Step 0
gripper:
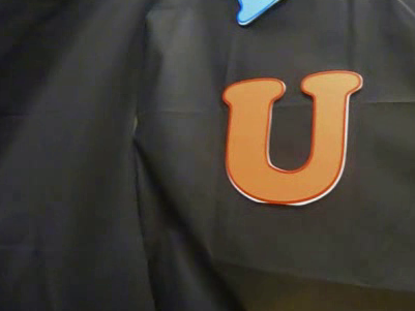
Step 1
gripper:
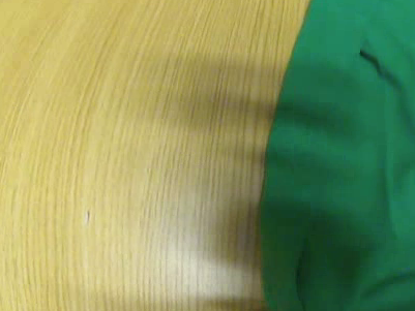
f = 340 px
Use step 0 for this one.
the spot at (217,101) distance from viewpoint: 75.3 centimeters.
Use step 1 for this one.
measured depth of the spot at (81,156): 18.6 centimeters.
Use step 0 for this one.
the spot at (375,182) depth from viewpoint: 49.4 centimeters.
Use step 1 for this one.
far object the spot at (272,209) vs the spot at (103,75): The spot at (103,75).
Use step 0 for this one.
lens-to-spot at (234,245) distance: 66.8 centimeters.
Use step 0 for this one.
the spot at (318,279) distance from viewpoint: 54.3 centimeters.
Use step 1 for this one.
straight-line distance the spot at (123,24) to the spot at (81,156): 10.6 centimeters.
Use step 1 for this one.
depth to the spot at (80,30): 21.6 centimeters.
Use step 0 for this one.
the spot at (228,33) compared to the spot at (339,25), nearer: The spot at (339,25).
